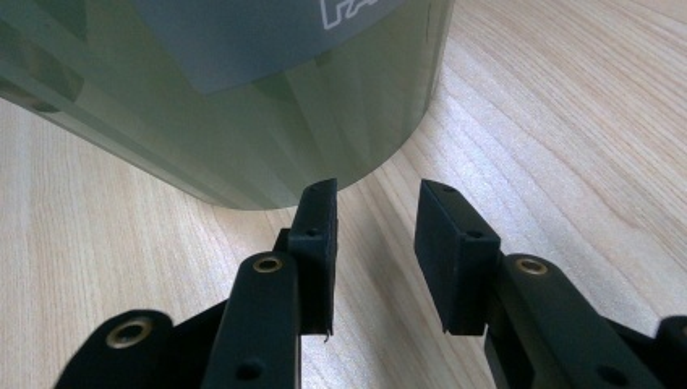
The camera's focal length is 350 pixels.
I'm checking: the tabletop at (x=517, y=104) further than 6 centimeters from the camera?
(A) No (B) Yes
(B) Yes
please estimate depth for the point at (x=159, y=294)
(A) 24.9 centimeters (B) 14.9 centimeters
(B) 14.9 centimeters
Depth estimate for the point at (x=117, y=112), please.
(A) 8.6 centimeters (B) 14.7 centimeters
(A) 8.6 centimeters
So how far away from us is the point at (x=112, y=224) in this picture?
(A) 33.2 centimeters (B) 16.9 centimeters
(B) 16.9 centimeters
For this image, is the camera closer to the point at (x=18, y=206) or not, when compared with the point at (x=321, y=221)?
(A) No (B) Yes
(A) No
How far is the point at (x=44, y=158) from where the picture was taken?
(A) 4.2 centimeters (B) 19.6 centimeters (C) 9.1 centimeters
(B) 19.6 centimeters
